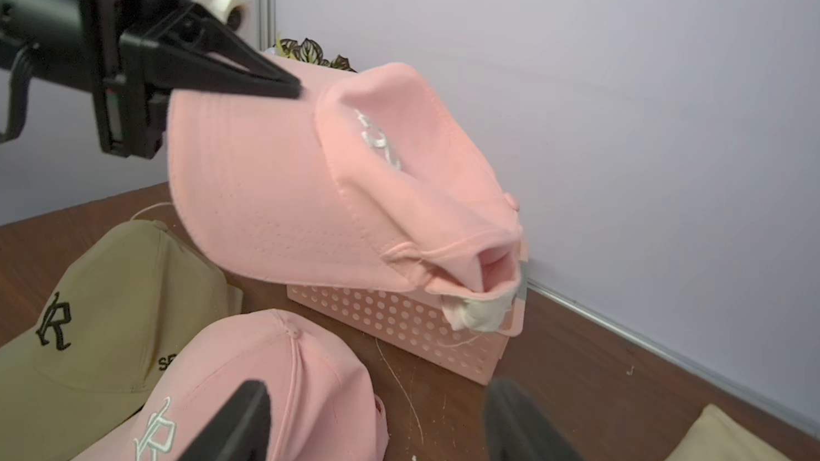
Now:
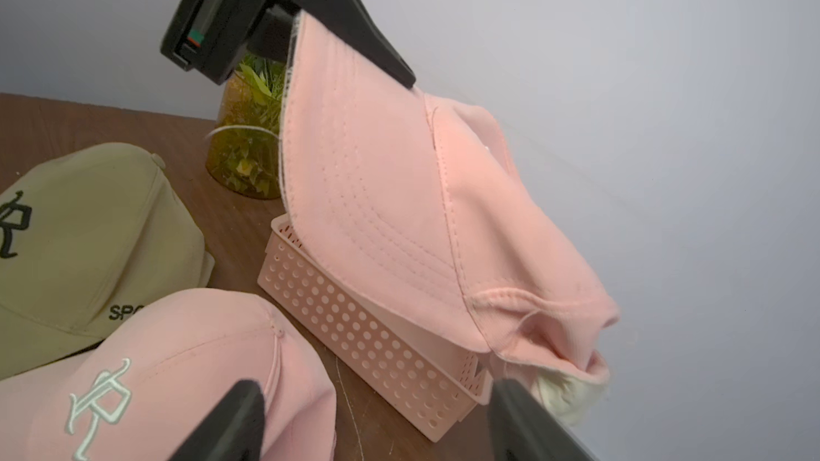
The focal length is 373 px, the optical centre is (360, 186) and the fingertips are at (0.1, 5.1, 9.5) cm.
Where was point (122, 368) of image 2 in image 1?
[165, 406]
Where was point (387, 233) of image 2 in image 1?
[289, 235]
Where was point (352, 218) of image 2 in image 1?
[254, 236]
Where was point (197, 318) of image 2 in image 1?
[218, 345]
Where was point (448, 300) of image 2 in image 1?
[366, 262]
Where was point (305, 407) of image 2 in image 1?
[336, 390]
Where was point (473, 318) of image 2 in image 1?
[394, 268]
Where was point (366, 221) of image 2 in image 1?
[268, 233]
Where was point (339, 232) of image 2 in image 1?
[247, 249]
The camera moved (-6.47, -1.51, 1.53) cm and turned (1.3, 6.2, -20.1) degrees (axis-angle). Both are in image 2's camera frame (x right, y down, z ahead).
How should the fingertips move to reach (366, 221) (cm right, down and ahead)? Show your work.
Match in image 1: (268, 233)
Lens distortion: small
Without the rotation = (268, 233) rotated by (-1.3, -6.2, 20.1) degrees = (212, 200)
Shift in x = 212 - 366 = -154 px
Pixels from centre = 212 - 360 = -148 px
Depth = (focal length * move right - pixels from centre * move ahead) / shift = (373 * (-6.47) - (-148) * 1.53) / (-154) = (-2413.31 - (-226.44)) / (-154) = -2186.87 / (-154) = 14.2 cm
Right of the camera = (x - centre x) * depth / focal length = (366 - 360) * 14.2 / 373 = 0.2 cm
Down from the camera = (y - centre y) * depth / focal length = (221 - 186) * 14.2 / 373 = 1.3 cm
From the fingertips = (right, down, depth) - fingertips = (0.2, 1.3, 14.2) - (0.1, 5.1, 9.5) = (0.1, -3.8, 4.7) cm
Would closing now pinch that exact spot? no
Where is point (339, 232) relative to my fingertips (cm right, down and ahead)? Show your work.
Match in image 1: (247, 249)
Lens distortion: small
Without the rotation = (247, 249) rotated by (-1.3, -6.2, 20.1) degrees = (184, 209)
Shift in x = 184 - 339 = -155 px
Pixels from centre = 184 - 360 = -176 px
Depth = (focal length * move right - pixels from centre * move ahead) / shift = (373 * (-6.47) - (-176) * 1.53) / (-155) = (-2413.31 - (-269.28)) / (-155) = -2144.03 / (-155) = 13.8 cm
Right of the camera = (x - centre x) * depth / focal length = (339 - 360) * 13.8 / 373 = -0.8 cm
Down from the camera = (y - centre y) * depth / focal length = (232 - 186) * 13.8 / 373 = 1.7 cm
From the fingertips = (right, down, depth) - fingertips = (-0.8, 1.7, 13.8) - (0.1, 5.1, 9.5) = (-0.9, -3.4, 4.3) cm
Would closing now pinch that exact spot? no
